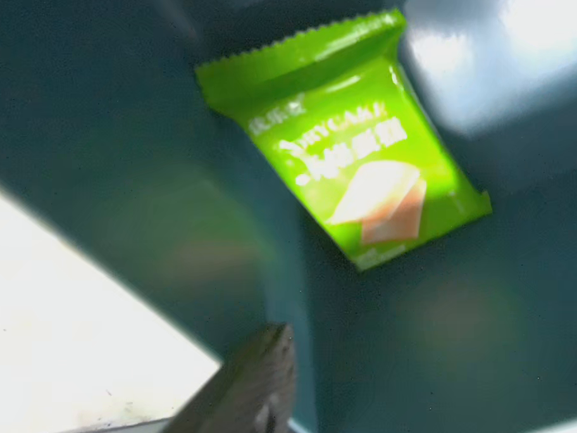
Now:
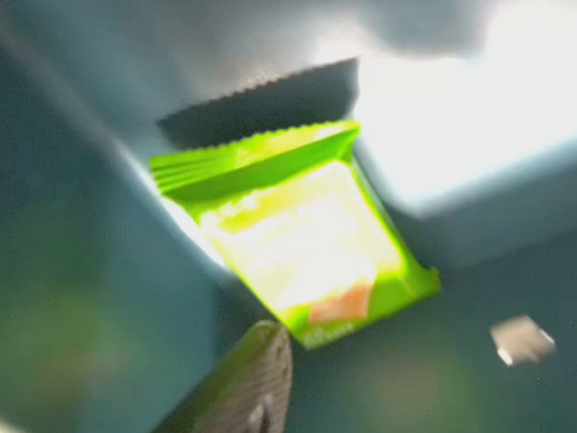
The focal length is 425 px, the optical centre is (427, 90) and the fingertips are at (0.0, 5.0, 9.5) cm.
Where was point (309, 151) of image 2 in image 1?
[354, 51]
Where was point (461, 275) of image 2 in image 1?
[513, 197]
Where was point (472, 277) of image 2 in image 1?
[528, 197]
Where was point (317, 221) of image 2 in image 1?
[364, 130]
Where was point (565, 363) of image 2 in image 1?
out of view
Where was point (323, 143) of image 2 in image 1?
[368, 41]
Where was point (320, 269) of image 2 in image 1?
[369, 184]
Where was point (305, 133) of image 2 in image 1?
[348, 29]
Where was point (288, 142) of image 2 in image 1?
[331, 41]
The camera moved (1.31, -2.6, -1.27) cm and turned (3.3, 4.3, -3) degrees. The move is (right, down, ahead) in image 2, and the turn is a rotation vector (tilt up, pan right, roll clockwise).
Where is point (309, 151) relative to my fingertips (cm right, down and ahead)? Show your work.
Same point in image 1: (354, 51)
Lens distortion: small
With the camera's turn undone = (354, 51) rotated by (-3.3, -4.3, 3) degrees = (323, 71)
Parallax in y = 71 − 151 = -80 px
Pixels from centre = 71 − 90 = -19 px
Depth = (focal length × move down − pixels from centre × move ahead) ÷ parallax = (425 × (-2.6) − (-19) × (-1.27)) ÷ (-80) = (-1105 − 24.13) ÷ (-80) = -1129.13 ÷ (-80) = 14.1 cm
Right of the camera = (x − centre x) × depth ÷ focal length = (309 − 427) × 14.1 ÷ 425 = -3.9 cm
Down from the camera = (y − centre y) × depth ÷ focal length = (151 − 90) × 14.1 ÷ 425 = 2.0 cm
From the fingertips = (right, down, depth) − fingertips = (-3.9, 2.0, 14.1) − (0.0, 5.0, 9.5) = (-3.9, -3.0, 4.6) cm
Would closing now pinch that exact spot? no
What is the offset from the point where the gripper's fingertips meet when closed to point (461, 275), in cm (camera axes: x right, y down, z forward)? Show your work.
Same point in image 1: (513, 197)
Lens distortion: small, but non-square pixels can throw off triangulation
Estimated depth ≈ 18.0 cm
Right of the camera ≈ 1.4 cm
Down from the camera ≈ 7.3 cm
From the fingertips = (right, down, depth) − fingertips = (1.4, 7.3, 18.0) − (0.0, 5.0, 9.5) = (1.4, 2.3, 8.5) cm
Would closing now pinch that exact spot? no
